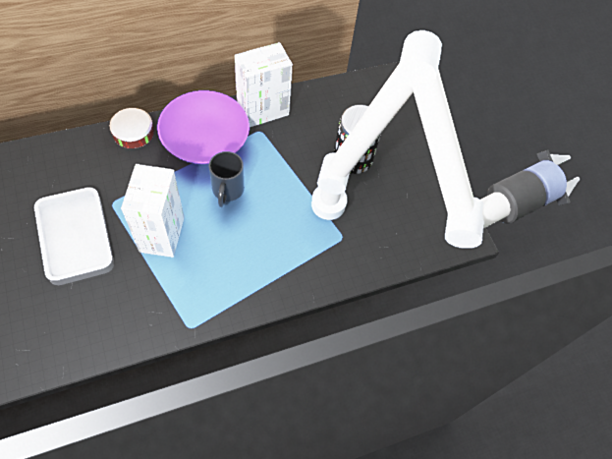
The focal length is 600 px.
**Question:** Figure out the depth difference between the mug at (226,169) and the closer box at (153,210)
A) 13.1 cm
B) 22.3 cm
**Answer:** B

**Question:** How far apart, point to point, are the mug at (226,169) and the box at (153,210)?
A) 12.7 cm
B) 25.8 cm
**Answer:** B

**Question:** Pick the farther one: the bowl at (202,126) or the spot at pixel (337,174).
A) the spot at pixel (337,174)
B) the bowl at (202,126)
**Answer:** B

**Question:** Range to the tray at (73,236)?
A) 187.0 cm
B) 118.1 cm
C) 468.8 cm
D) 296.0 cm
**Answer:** B

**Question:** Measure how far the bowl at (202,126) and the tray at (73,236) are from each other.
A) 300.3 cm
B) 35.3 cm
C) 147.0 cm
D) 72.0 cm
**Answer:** B

